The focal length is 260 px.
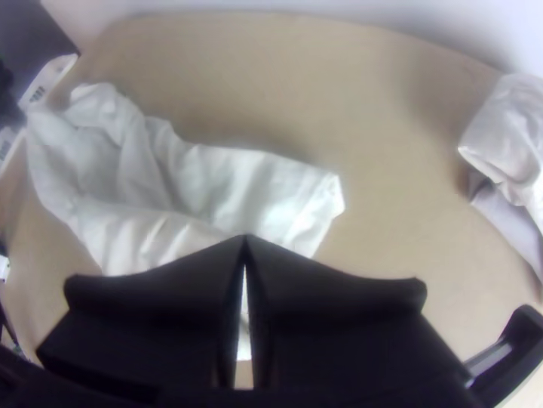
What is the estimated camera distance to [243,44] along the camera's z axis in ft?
1.148

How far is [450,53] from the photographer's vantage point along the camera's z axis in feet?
0.899

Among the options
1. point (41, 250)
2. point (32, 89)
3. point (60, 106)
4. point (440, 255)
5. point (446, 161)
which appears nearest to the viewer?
point (440, 255)

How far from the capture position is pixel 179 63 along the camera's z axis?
14.36 inches

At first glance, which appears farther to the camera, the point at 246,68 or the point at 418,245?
the point at 246,68

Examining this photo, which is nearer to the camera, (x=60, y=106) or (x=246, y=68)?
(x=246, y=68)

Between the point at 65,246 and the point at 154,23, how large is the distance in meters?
0.530

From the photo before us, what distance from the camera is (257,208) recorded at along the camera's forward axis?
21.3 cm

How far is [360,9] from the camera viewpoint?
0.389 m

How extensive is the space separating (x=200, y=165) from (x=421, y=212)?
0.217 m

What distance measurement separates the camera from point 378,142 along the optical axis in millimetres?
253

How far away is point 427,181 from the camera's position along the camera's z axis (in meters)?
0.228

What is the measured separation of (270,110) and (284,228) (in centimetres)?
15.4

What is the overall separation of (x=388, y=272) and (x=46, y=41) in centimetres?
163.3

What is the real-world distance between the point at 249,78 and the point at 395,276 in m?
0.295

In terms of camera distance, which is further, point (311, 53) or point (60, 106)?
point (60, 106)

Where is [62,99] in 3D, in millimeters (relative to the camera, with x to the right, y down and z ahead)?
(-501, -238, 435)

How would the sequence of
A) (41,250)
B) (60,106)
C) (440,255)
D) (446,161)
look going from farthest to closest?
(60,106)
(41,250)
(446,161)
(440,255)

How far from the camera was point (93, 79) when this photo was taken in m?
0.424

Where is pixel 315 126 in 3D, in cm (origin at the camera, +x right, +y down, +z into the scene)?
(5.0, -8.4, 27.4)

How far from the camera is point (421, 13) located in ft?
1.089

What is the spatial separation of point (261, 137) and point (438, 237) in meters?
0.216

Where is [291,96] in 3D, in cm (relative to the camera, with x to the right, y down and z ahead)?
(2.6, -12.9, 29.4)
